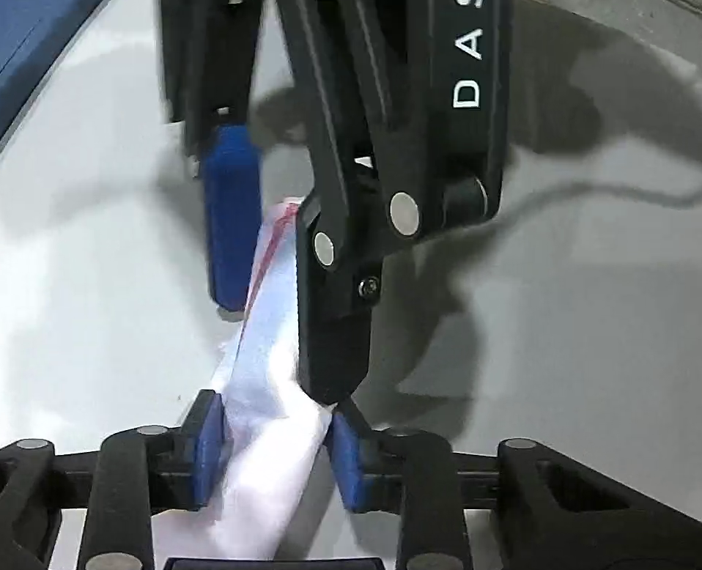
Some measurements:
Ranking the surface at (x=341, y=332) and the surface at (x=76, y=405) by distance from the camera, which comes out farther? The surface at (x=76, y=405), by depth.
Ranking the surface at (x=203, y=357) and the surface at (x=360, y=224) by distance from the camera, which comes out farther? The surface at (x=203, y=357), by depth.
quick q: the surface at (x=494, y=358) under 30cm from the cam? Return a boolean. true
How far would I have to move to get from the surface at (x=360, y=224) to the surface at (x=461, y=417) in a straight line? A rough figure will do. They're about 9cm apart.
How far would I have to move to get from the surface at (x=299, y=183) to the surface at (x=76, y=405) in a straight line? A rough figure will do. Looks like 11cm.
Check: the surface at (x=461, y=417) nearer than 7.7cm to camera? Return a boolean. false
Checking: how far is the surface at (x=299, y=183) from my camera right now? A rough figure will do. That's 19cm.
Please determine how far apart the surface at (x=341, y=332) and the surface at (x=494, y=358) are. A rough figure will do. Straight line: 7cm.
